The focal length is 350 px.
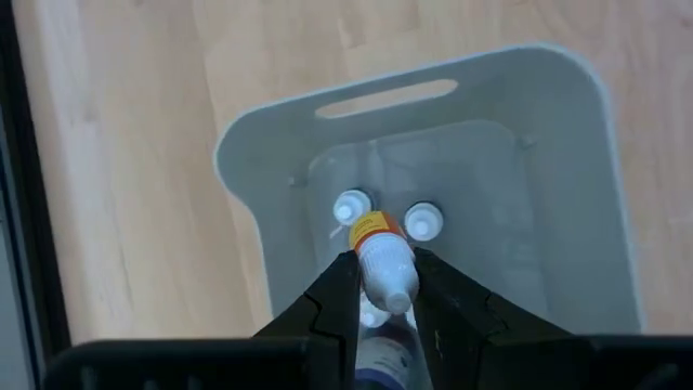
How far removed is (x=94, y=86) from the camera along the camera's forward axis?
25.2 centimetres

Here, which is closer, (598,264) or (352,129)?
(598,264)

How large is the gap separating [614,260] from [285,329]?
11.6cm

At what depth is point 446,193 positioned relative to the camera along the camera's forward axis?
18.9 cm

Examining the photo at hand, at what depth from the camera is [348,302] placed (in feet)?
0.23

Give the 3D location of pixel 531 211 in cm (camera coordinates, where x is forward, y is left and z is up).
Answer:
(17.9, -9.3, -0.7)

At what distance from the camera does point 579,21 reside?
17.2 cm

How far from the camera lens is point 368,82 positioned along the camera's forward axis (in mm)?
120

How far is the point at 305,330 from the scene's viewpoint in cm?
6.0

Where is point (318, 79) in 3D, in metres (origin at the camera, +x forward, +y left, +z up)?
(0.209, 0.018, 0.071)

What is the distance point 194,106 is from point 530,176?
207 mm

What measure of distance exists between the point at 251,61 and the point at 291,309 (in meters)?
0.19

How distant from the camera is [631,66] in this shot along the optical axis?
167 mm

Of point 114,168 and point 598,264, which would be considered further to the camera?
point 114,168

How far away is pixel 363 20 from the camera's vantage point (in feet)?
0.66

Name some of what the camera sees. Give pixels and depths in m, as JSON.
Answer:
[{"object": "grey tray", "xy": [563, 163], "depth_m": 0.142}, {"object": "small white-capped bottle", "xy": [381, 260], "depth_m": 0.090}]

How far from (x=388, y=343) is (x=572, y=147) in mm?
114

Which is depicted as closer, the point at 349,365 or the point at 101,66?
the point at 349,365
